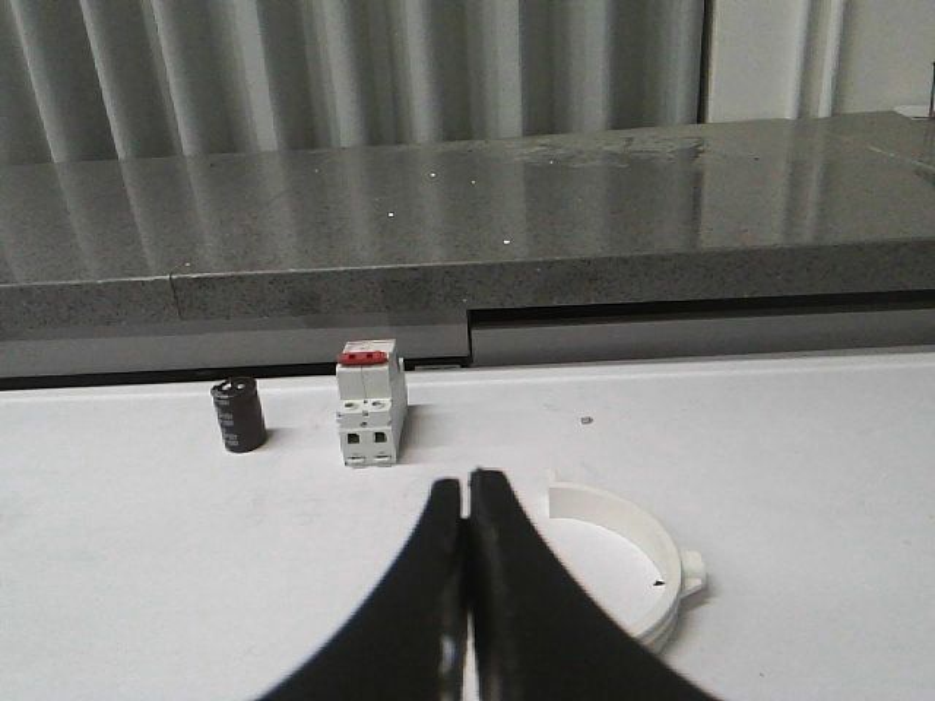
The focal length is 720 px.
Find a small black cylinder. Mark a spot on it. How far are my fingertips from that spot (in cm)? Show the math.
Where the fingertips would meet: pixel (481, 530), depth ≈ 11.7 cm
Small black cylinder: pixel (238, 408), depth ≈ 49.0 cm
Ahead = object depth - fingertip depth = 49.0 - 11.7 = 37.3 cm
Right of the fingertips ≈ -15.5 cm
Down from the fingertips ≈ 1.9 cm
Total distance = sqrt(ahead^2 + right^2 + down^2) = sqrt(37.3^2 + (-15.5)^2 + 1.9^2) = 40.4 cm
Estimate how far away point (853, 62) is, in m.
1.075
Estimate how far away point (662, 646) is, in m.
0.330
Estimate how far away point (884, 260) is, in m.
0.539
